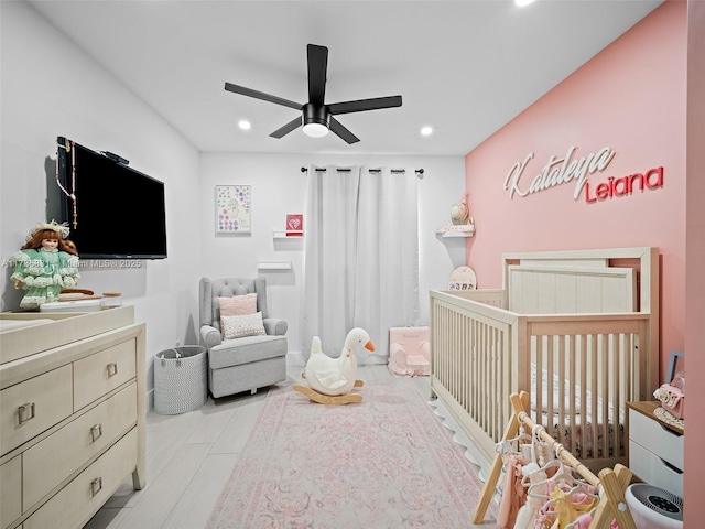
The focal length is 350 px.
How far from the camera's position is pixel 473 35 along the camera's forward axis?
1.89 m

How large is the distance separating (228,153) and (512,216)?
3.01m

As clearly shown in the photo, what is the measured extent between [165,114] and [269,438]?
262cm

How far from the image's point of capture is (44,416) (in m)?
1.15

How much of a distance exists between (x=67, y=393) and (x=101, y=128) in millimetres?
1718

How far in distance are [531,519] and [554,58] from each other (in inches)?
93.4

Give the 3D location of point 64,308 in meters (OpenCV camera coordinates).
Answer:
(-1.23, 0.19, 1.50)

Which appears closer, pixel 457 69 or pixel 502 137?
pixel 457 69

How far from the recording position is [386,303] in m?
3.98

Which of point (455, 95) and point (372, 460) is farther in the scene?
point (455, 95)

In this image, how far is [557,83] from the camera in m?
2.40

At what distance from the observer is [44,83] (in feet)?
5.77

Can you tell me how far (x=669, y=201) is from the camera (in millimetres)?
1661

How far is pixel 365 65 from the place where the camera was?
7.04 ft

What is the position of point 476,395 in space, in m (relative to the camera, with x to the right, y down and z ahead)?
(0.74, 0.78, 2.10)

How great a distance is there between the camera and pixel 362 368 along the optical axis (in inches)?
152

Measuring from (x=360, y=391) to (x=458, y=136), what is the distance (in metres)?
2.59

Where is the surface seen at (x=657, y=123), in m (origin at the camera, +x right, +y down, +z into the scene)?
(1.49, -0.69, 1.72)

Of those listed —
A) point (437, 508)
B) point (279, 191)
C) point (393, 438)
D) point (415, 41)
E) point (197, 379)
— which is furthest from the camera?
point (279, 191)

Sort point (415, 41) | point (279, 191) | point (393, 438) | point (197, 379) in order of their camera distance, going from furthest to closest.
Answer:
point (279, 191), point (197, 379), point (393, 438), point (415, 41)

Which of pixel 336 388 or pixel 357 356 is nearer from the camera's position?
pixel 336 388

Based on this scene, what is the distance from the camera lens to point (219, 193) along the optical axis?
388 centimetres

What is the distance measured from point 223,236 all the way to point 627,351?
3623mm
